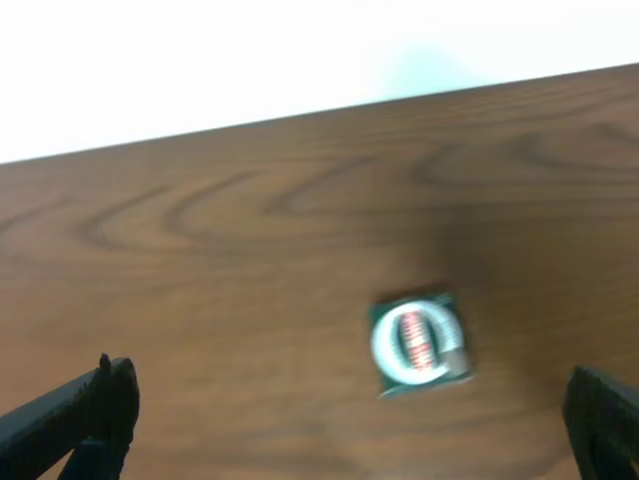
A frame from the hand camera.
Input: is the point at <630, 239> further away than 42 cm from cam
Output: no
Input: I'm trying to tell which is farther from the camera, the point at <402, 39> or the point at <561, 434>.
Output: the point at <402, 39>
Input: Estimate the distance from the camera to the point at <330, 456>.
Output: 30.3 cm
Input: How far is the point at <629, 222> from me, looking through this camera?
Output: 32.2 cm
Input: Depth of the point at <172, 338> from the viewer?
Output: 37.0 cm
Input: How far apart are the point at <629, 222> and the point at <172, 338> in real space, point to point?
Output: 38.2 cm
Input: Tell me the distance between the camera and the point at <510, 54>.
Output: 36.7 cm
